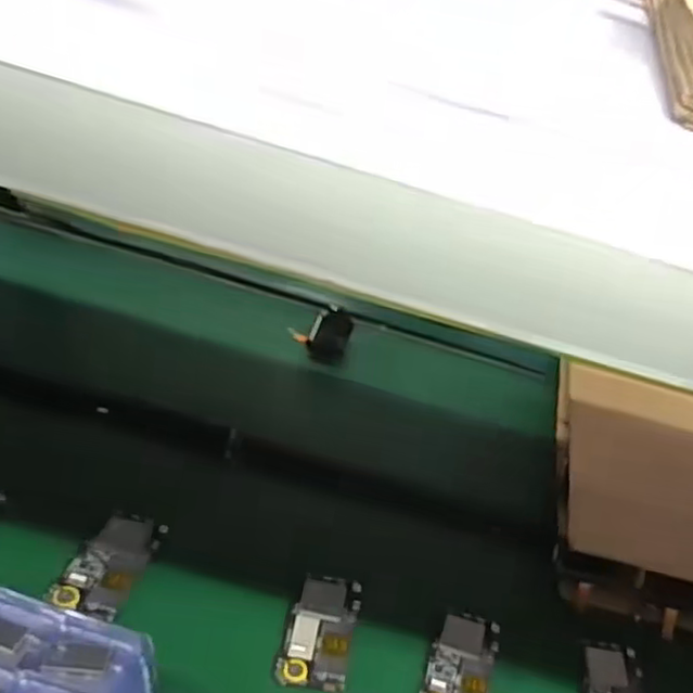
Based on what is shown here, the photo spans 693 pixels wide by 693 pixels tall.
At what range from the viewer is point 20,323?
1.15 m

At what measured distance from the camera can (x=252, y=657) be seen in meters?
0.60

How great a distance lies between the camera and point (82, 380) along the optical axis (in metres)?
1.26

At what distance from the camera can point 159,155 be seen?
553mm

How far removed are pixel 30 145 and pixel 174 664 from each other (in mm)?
394

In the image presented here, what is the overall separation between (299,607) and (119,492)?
0.77 meters

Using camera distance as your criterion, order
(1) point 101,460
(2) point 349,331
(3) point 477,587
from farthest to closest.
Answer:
(1) point 101,460 > (2) point 349,331 > (3) point 477,587

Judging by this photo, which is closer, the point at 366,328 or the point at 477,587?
the point at 477,587

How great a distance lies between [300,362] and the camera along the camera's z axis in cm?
99.8

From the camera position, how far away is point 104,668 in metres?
0.50

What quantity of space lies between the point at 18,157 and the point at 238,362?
538 mm

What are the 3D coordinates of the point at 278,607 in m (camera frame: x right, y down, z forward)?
(-0.065, 0.252, 0.647)

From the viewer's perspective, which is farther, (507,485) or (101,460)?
(101,460)

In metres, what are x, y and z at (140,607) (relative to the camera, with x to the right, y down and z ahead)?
(-0.184, 0.238, 0.621)

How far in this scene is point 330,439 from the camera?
0.98 metres

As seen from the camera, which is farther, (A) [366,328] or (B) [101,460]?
(B) [101,460]

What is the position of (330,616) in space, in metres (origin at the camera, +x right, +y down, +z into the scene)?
(-0.016, 0.262, 0.647)

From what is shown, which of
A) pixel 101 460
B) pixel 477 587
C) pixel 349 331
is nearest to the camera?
pixel 477 587

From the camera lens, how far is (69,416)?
124.9 centimetres

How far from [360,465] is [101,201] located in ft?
1.78

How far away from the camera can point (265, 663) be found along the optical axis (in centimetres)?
59.6

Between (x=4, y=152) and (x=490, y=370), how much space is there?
0.66 metres

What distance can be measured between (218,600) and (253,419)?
37.6 cm
